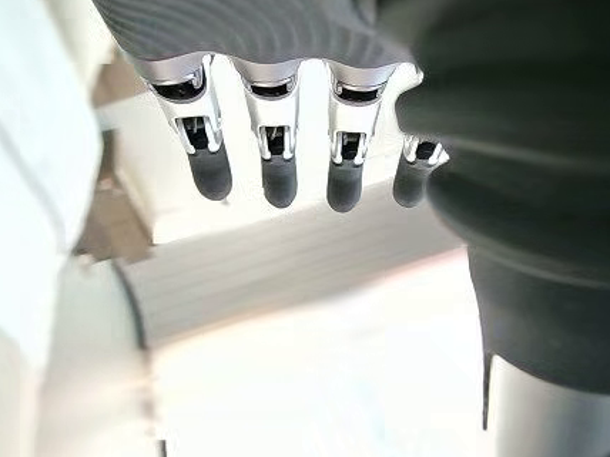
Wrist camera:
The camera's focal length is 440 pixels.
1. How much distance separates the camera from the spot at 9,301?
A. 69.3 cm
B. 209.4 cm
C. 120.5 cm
A. 69.3 cm
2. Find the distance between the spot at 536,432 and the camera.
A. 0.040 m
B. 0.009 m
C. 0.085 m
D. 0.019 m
C. 0.085 m
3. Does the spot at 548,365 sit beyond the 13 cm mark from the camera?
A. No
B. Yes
A. No
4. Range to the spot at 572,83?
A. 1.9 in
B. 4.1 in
A. 1.9 in
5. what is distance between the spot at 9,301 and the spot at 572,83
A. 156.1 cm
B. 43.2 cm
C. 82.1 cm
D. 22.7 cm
C. 82.1 cm
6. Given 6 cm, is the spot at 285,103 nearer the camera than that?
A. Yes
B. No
B. No
